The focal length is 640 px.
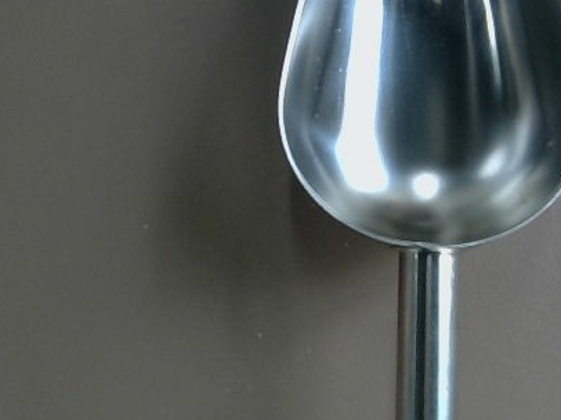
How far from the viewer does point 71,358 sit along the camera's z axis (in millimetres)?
245

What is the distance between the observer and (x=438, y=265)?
0.590ft

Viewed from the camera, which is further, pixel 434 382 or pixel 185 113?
pixel 185 113

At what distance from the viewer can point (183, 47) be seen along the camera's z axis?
242mm

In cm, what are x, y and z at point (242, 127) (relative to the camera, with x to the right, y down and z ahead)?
(-1.4, -3.0, 23.8)

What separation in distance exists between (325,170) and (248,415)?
3.95 inches

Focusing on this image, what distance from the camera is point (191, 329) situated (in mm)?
238

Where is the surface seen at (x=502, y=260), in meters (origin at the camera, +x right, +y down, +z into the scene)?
(0.079, 0.018, 0.222)

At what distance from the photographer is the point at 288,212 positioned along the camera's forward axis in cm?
23.4

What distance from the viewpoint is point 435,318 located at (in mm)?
179

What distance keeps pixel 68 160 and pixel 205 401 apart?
0.103m

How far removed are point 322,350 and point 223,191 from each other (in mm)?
69

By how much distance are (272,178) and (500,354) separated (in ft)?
0.338

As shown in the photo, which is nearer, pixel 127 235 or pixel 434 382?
pixel 434 382

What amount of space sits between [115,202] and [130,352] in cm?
5.6

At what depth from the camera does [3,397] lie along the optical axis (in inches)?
9.78

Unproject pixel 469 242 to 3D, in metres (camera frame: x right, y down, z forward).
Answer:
(0.053, 0.009, 0.177)

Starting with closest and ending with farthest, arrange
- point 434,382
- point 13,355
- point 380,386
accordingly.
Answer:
point 434,382, point 380,386, point 13,355

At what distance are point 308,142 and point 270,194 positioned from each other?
0.163ft

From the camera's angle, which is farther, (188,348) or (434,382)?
(188,348)

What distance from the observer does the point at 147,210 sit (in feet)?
0.795

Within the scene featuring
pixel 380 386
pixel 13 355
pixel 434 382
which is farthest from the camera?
pixel 13 355

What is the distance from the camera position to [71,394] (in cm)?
24.4
